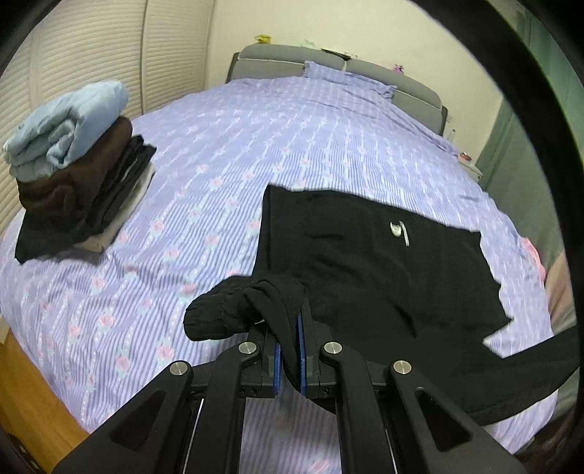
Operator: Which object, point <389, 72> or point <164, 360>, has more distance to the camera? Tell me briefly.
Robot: Measured from the camera, the farther of point <389, 72> and point <164, 360> is point <389, 72>.
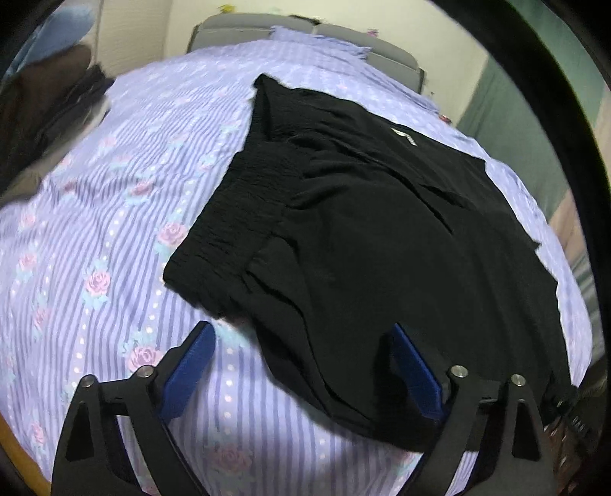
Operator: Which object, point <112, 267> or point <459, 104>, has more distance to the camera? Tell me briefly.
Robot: Measured from the camera, the farther of point <112, 267> and point <459, 104> is point <459, 104>.
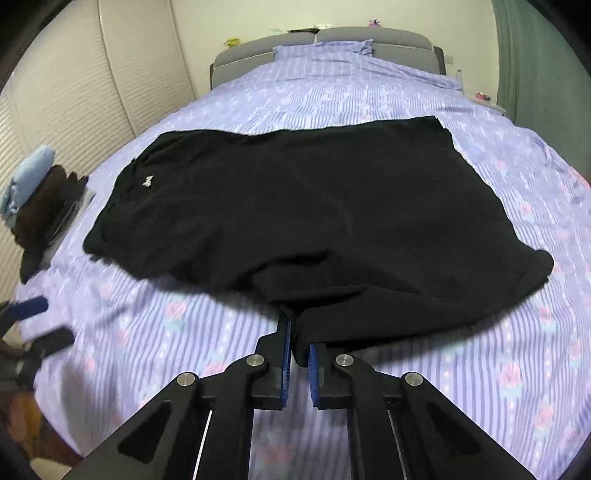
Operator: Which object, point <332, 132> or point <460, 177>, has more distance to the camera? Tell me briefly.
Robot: Measured from the camera, the farther of point <332, 132> and point <460, 177> is point <332, 132>.
